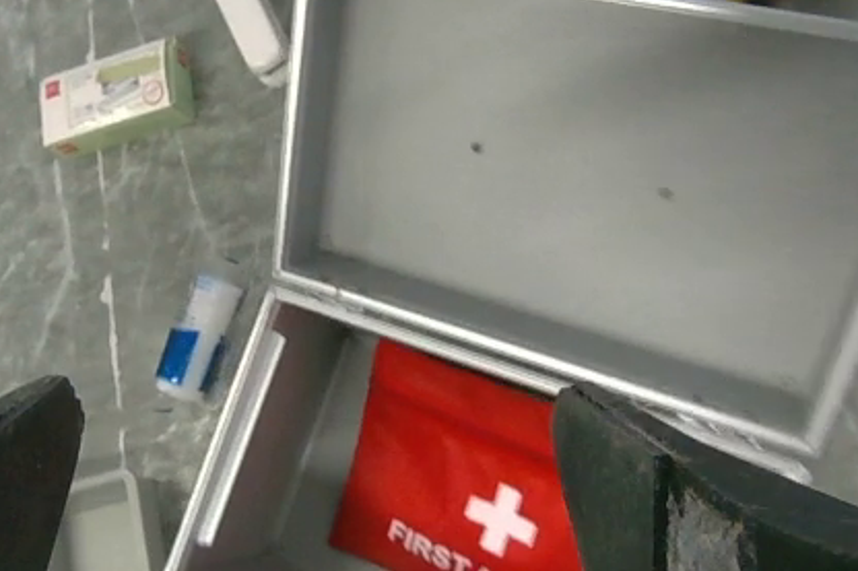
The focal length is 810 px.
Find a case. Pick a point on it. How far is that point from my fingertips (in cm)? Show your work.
Where the fingertips would meet: pixel (328, 389), depth ≈ 14.9 cm
Case: pixel (551, 180), depth ≈ 36.7 cm
Forward = object depth - fingertip depth = 36.7 - 14.9 = 21.8 cm
Right of the fingertips ≈ 9.6 cm
Down from the fingertips ≈ -7.0 cm
Total distance = √(forward² + right² + down²) = √(21.8² + 9.6² + (-7.0)²) = 24.8 cm
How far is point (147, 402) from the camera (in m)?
0.563
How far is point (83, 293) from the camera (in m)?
0.598
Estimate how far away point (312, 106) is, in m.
0.389
